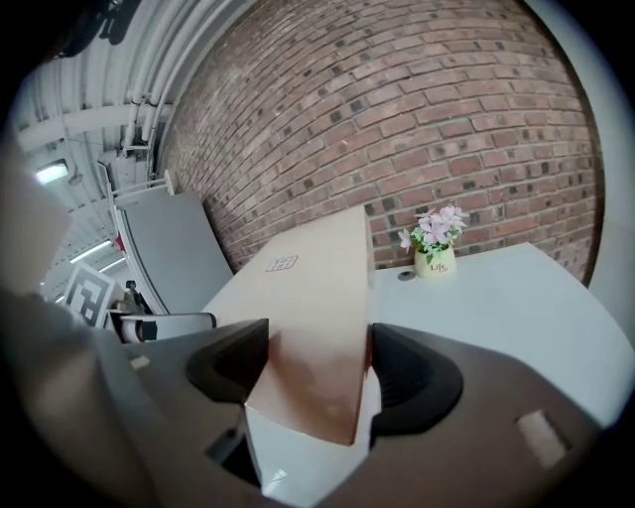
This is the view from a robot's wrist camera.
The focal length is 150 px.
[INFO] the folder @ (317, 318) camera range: 10 centimeters.
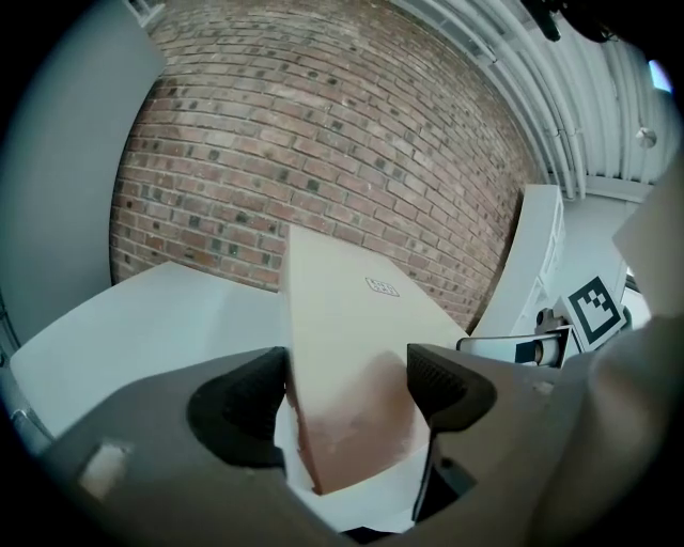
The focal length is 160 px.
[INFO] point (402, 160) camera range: 54 centimeters.
